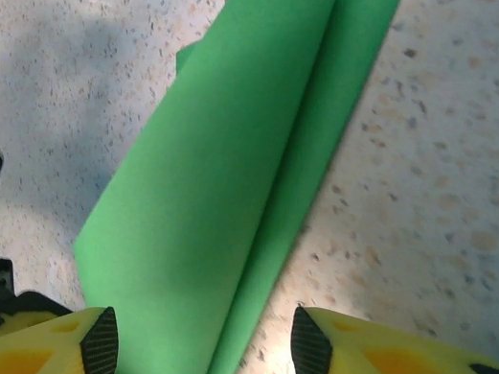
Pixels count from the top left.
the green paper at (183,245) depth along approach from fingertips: 0.9 in
